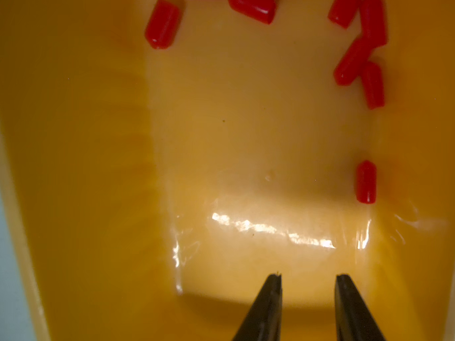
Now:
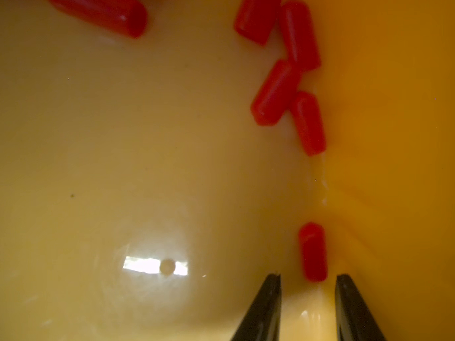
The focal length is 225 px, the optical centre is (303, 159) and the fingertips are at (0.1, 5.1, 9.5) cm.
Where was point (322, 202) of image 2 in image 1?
[376, 146]
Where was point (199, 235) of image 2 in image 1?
[292, 158]
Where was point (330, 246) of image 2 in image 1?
[378, 179]
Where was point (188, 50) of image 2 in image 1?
[298, 32]
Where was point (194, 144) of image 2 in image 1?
[295, 95]
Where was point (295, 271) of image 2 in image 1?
[352, 193]
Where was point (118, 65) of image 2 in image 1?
[258, 42]
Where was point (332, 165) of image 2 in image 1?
[387, 117]
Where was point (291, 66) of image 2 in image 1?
[365, 43]
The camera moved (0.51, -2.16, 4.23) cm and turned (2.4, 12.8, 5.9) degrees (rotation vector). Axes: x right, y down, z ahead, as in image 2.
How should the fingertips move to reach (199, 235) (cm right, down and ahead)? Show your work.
Same point in image 1: (292, 158)
Lens distortion: small
Corrected for the turn = (292, 158) rotated by (-2.4, -12.8, -5.9) degrees = (241, 171)
Shift in y = 171 - 235 = -64 px
Pixels from centre = 171 - 159 = 12 px
Depth = (focal length · move down - pixels from centre · move ahead) / shift = (225 · (-2.16) - 12 · 4.23) / (-64) = (-486 - 50.76) / (-64) = -536.76 / (-64) = 8.4 cm
Right of the camera ≈ -3.9 cm
Down from the camera ≈ 2.6 cm
Offset = (right, down, depth) - fingertips = (-3.9, 2.6, 8.4) - (0.1, 5.1, 9.5) = (-4.0, -2.5, -1.1) cm
Would closing now pinch that exact spot? no
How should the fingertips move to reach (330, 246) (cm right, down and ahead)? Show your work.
Same point in image 1: (378, 179)
Lens distortion: small
Corrected for the turn = (378, 179) rotated by (-2.4, -12.8, -5.9) degrees = (327, 182)
Shift in y = 182 - 246 = -64 px
Pixels from centre = 182 - 159 = 23 px
Depth = (focal length · move down - pixels from centre · move ahead) / shift = (225 · (-2.16) - 23 · 4.23) / (-64) = (-486 - 97.29) / (-64) = -583.29 / (-64) = 9.1 cm
Right of the camera ≈ 1.1 cm
Down from the camera ≈ 3.3 cm
Offset = (right, down, depth) - fingertips = (1.1, 3.3, 9.1) - (0.1, 5.1, 9.5) = (1.0, -1.8, -0.4) cm
Would closing now pinch that exact spot? maybe
